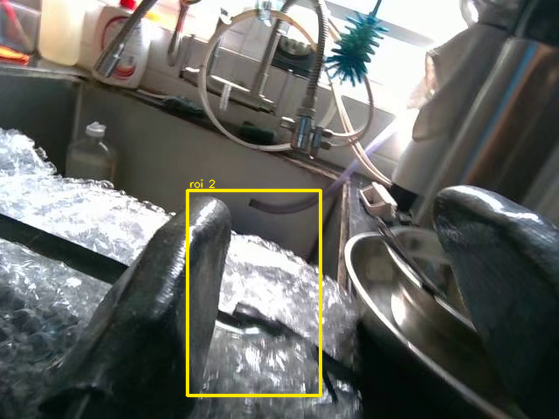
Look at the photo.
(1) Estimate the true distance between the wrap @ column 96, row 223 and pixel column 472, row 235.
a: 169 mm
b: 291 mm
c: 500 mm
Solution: a: 169 mm
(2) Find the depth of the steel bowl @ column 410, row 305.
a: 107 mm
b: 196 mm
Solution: b: 196 mm
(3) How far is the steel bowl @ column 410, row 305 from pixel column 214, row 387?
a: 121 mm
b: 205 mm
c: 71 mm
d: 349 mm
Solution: a: 121 mm
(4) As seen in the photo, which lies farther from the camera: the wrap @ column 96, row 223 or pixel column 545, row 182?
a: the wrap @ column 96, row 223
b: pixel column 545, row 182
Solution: b: pixel column 545, row 182
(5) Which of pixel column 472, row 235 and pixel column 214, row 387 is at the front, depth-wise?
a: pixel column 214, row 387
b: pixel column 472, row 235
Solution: b: pixel column 472, row 235
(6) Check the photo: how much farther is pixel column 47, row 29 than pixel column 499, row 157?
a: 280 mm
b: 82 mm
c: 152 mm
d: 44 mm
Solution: a: 280 mm
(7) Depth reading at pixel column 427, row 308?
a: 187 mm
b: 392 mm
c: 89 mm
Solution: a: 187 mm
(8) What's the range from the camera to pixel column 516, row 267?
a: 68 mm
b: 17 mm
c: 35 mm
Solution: a: 68 mm
